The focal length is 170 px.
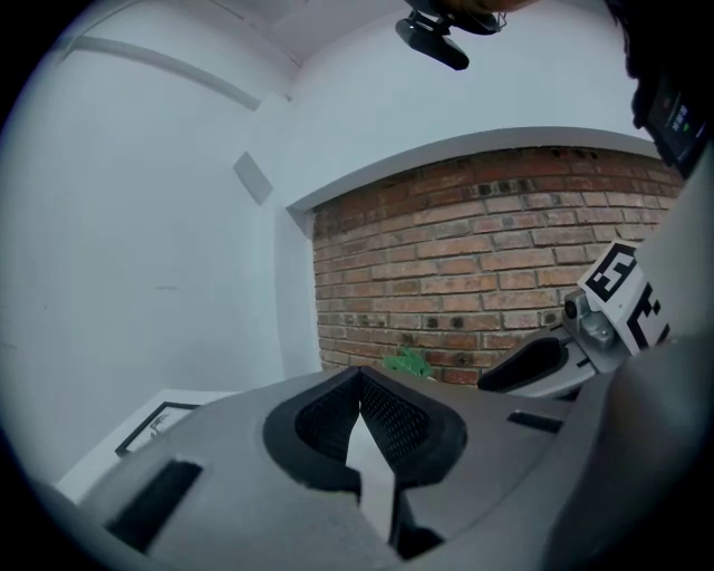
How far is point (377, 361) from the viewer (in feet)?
1.995

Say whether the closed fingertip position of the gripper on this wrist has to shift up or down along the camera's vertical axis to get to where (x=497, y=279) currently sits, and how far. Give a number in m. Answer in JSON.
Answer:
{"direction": "up", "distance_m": 0.068}

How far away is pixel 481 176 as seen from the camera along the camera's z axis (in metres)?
0.418

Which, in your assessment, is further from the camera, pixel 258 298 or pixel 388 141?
pixel 258 298

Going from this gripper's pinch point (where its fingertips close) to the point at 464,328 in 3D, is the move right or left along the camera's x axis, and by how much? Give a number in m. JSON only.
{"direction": "right", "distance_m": 0.321}

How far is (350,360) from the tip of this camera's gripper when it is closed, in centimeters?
62.5

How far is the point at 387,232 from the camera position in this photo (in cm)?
59.7

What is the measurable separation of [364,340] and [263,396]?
0.603 m

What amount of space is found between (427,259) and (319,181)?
19.36 inches

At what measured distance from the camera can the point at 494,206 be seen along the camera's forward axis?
405 mm

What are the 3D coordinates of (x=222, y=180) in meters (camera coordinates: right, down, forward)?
(-0.596, -0.464, 0.557)

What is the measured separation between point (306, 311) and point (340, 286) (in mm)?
209

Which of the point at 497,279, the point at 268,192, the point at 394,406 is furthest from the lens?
the point at 268,192

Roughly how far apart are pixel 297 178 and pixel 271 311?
0.583 m

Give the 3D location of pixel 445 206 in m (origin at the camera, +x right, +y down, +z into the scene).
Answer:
(0.292, -0.256, 0.487)

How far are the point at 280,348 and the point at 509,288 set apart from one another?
823 mm

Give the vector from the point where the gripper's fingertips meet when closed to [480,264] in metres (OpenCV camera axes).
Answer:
(0.361, -0.112, 0.326)

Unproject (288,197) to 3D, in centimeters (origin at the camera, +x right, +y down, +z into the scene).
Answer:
(-30.5, -38.6, 67.1)

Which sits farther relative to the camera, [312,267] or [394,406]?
[312,267]

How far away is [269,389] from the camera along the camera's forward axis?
0.074 m

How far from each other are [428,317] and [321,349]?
512 mm

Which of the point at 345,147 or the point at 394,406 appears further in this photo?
the point at 345,147

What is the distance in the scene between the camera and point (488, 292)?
423mm

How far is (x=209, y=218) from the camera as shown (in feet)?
1.719

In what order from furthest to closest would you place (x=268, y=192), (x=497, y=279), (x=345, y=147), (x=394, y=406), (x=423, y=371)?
(x=268, y=192) > (x=345, y=147) > (x=497, y=279) > (x=423, y=371) > (x=394, y=406)

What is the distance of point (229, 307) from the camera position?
23.07 inches

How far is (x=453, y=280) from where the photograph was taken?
18.82 inches
